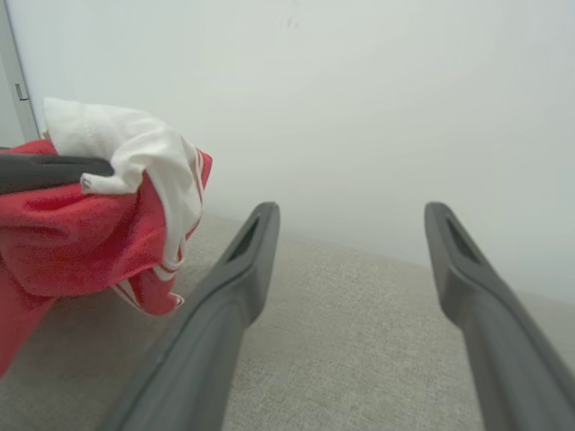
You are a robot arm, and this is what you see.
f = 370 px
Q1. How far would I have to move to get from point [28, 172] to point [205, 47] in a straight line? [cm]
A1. ~51.2 cm.

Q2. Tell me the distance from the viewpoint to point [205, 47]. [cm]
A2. ~61.1 cm.

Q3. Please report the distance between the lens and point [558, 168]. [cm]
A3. ~42.4 cm.

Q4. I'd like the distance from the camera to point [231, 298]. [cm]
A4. ~8.3 cm.

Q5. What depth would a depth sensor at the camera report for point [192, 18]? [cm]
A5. ~60.3 cm.

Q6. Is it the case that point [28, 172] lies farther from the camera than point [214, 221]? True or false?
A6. False.

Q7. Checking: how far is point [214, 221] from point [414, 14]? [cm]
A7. ~37.8 cm.

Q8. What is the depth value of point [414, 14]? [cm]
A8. ~44.2 cm.

